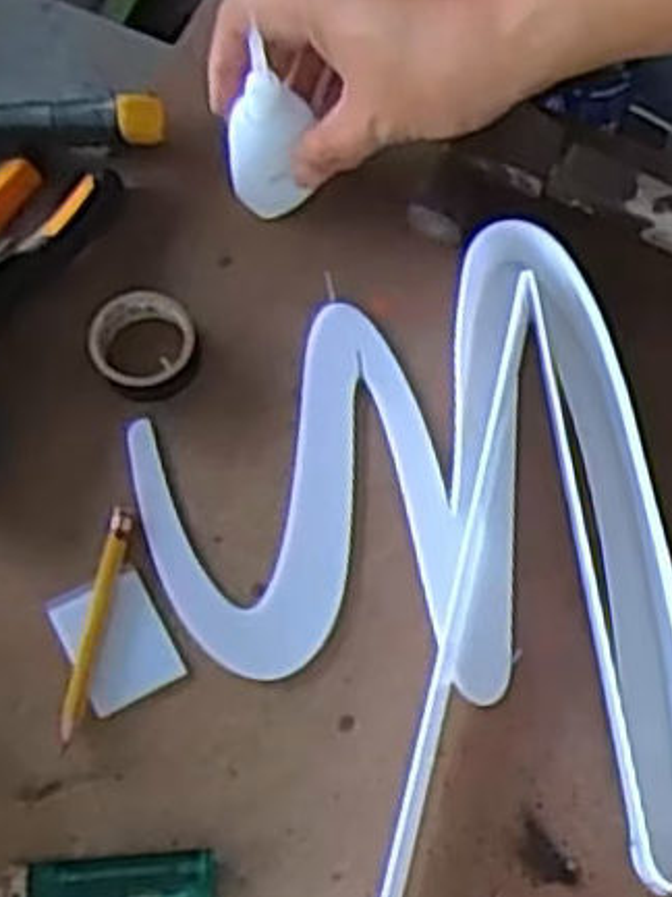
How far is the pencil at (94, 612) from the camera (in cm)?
52.2
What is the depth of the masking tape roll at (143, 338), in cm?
55.1
